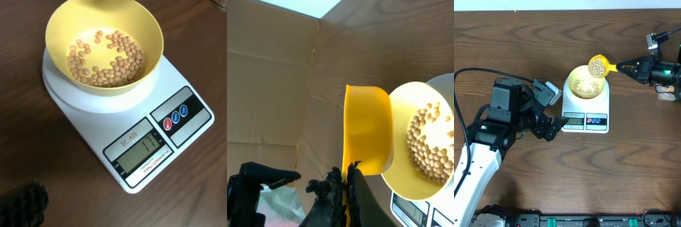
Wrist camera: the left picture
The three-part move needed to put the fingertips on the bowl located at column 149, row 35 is 10 mm right, 50 mm up and 192 mm forward.
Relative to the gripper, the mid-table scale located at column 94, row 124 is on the left.
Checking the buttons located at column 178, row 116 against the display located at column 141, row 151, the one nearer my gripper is the display.
